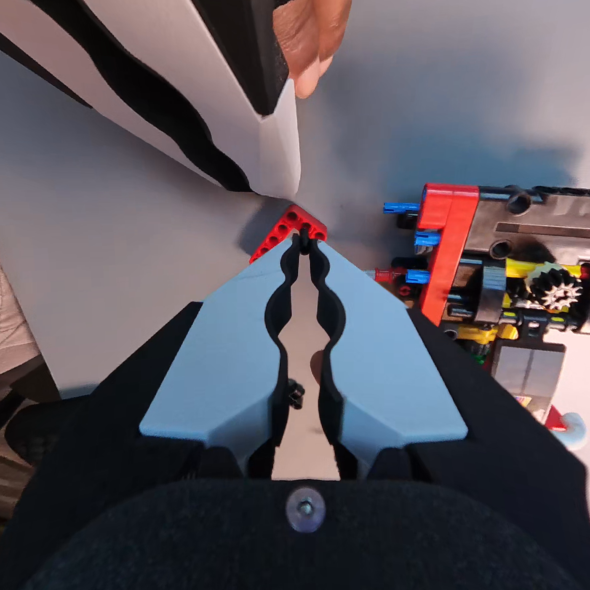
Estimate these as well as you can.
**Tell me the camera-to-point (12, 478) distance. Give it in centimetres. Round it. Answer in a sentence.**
Looking through the camera, point (12, 478) is about 213 cm away.

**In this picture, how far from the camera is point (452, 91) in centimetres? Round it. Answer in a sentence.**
The z-distance from the camera to point (452, 91) is 12 cm.

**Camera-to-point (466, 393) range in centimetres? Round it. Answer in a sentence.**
Point (466, 393) sits 7 cm from the camera.

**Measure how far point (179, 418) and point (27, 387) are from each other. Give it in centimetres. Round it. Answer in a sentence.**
The segment joining point (179, 418) and point (27, 387) has a length of 33 cm.

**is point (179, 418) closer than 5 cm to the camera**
no

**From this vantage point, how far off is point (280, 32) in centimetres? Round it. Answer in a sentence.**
From the lens, point (280, 32) is about 8 cm away.

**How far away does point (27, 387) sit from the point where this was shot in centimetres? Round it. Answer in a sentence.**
Point (27, 387) has a depth from the camera of 32 cm.

